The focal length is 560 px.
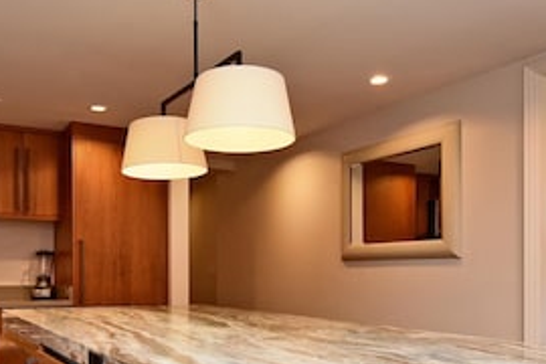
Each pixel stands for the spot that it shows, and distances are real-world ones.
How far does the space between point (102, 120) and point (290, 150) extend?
1.64m

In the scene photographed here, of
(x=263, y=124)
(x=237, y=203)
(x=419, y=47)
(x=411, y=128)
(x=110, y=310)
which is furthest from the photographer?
(x=237, y=203)

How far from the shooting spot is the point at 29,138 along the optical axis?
4120 millimetres

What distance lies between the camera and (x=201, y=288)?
6.33m

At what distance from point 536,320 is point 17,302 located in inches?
122

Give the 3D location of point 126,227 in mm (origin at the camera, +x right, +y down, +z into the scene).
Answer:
(-1107, 345, 4070)

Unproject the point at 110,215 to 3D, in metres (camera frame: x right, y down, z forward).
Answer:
(-1.21, 0.25, 4.02)

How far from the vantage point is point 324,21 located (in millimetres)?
2695

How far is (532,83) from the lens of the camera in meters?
3.27

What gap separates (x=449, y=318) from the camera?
346cm

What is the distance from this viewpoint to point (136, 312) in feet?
7.76

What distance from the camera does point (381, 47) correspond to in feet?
9.98

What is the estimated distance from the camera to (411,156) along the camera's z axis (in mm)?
3915

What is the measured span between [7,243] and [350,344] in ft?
11.7

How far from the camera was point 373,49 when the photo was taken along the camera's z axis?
306 cm

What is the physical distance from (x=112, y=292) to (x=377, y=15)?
100 inches

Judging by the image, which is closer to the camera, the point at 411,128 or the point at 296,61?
the point at 296,61

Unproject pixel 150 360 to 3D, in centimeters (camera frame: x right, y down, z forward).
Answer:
(-24, 35, 104)

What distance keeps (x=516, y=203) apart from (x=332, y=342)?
83.3 inches

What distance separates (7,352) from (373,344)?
4.99 ft

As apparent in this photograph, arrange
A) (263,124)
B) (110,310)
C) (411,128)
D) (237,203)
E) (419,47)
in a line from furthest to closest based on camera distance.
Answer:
(237,203)
(411,128)
(419,47)
(110,310)
(263,124)

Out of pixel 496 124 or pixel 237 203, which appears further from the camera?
pixel 237 203

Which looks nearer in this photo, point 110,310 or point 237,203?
point 110,310
